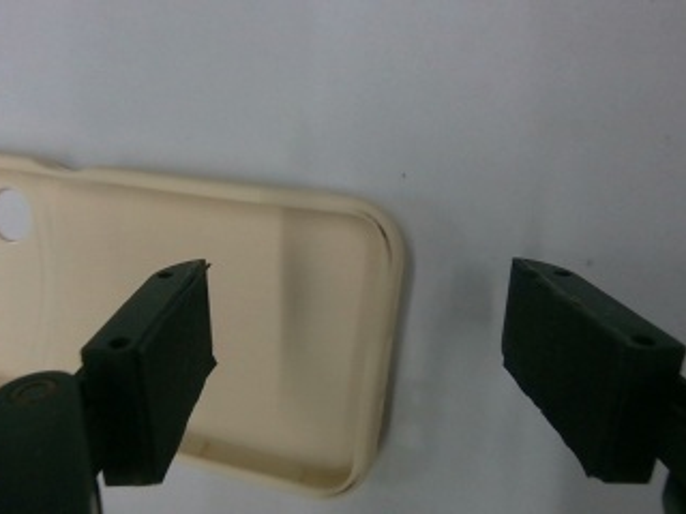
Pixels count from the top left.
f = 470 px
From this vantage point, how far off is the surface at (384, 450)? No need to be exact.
Around 13 cm
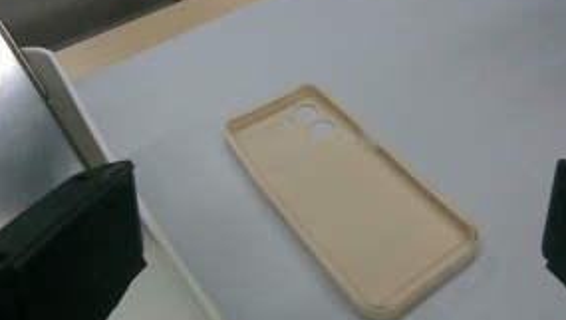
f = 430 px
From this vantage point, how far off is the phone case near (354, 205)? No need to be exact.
Around 26 cm
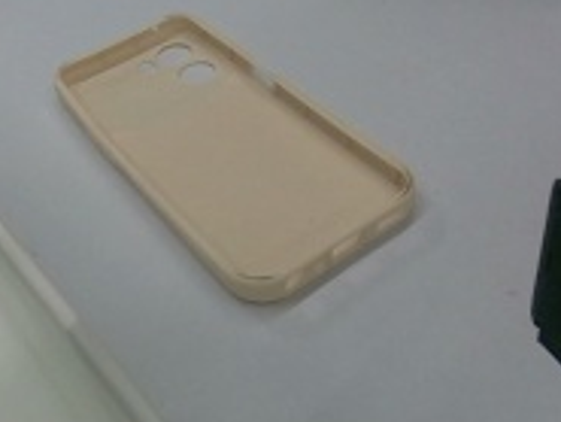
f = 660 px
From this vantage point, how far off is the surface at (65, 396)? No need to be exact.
Around 20 cm
